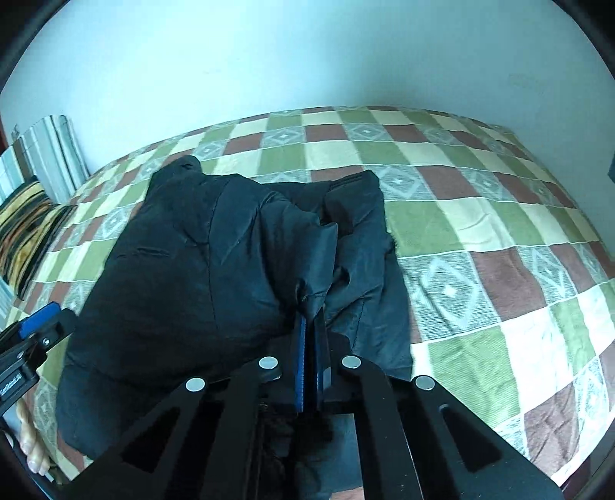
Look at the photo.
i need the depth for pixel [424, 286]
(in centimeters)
approx. 24.5 centimeters
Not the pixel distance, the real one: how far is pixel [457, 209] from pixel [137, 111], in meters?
approx. 1.084 meters
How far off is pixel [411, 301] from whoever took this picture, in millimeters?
approx. 235 millimeters
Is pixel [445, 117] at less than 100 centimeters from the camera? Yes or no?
yes
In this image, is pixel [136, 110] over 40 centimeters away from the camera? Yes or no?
yes
